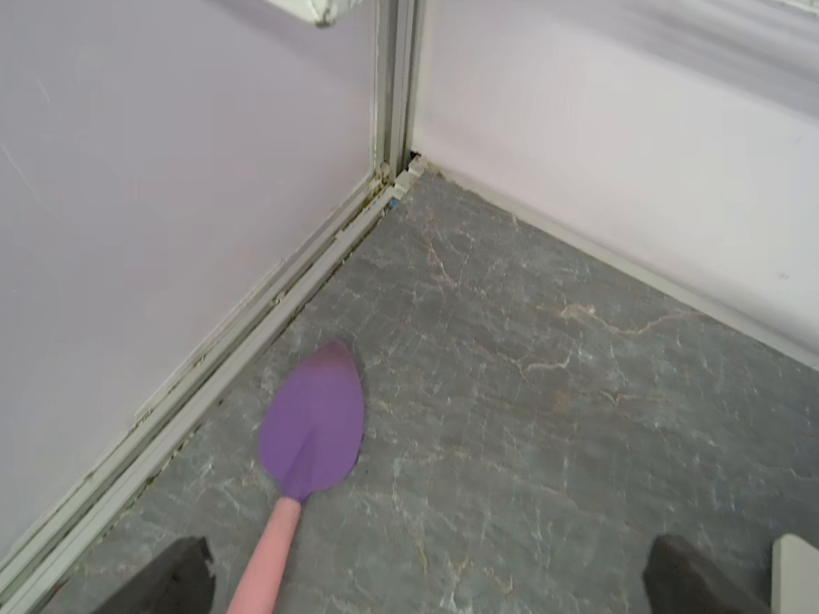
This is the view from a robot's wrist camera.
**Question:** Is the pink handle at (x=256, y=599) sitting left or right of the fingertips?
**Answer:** Left.

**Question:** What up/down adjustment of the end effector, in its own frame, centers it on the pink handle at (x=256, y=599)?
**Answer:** Down 6.7 inches.

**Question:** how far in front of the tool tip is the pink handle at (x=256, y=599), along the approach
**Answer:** Approximately 4.0 inches.

